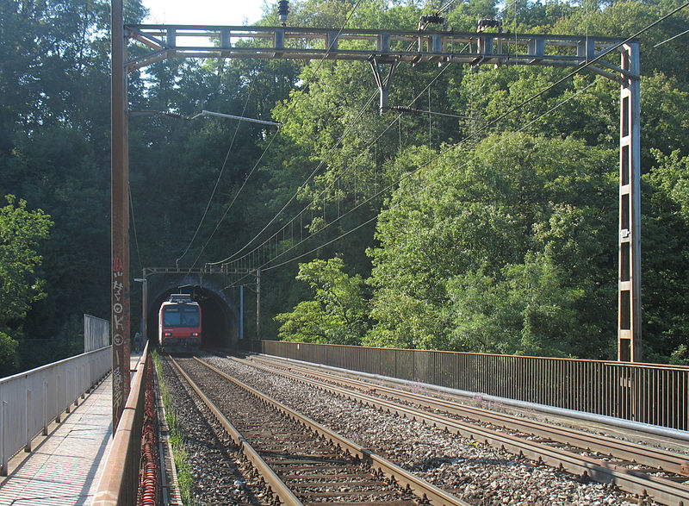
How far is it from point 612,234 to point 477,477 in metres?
23.4

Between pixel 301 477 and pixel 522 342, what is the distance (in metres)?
17.0

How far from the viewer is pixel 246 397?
1944 cm

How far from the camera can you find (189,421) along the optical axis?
591 inches

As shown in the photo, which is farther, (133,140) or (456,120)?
(133,140)

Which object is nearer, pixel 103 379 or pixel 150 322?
pixel 103 379

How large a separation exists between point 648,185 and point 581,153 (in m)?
3.10

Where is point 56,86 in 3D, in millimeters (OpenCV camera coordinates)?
(-26693, -15401, 66438)

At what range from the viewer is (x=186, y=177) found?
224 feet

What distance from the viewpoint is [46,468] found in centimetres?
935

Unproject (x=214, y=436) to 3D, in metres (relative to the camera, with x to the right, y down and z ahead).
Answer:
(-2.36, 3.34, 13.05)

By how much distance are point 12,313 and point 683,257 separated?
116ft

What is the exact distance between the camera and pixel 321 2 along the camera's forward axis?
238 ft

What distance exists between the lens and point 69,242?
192 ft

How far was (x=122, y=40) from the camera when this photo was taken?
13.2m

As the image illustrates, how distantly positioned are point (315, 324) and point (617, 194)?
20.7 m

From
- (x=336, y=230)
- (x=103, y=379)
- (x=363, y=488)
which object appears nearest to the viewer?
(x=363, y=488)

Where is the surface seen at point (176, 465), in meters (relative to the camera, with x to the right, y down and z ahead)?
(-2.35, 2.95, 9.99)

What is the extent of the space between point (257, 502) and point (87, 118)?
6570 cm

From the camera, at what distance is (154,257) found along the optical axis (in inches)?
2515

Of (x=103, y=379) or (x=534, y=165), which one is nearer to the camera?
(x=103, y=379)

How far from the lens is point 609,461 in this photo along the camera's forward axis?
9797 mm

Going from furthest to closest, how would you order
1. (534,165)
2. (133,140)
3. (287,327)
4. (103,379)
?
(133,140) > (287,327) > (534,165) > (103,379)
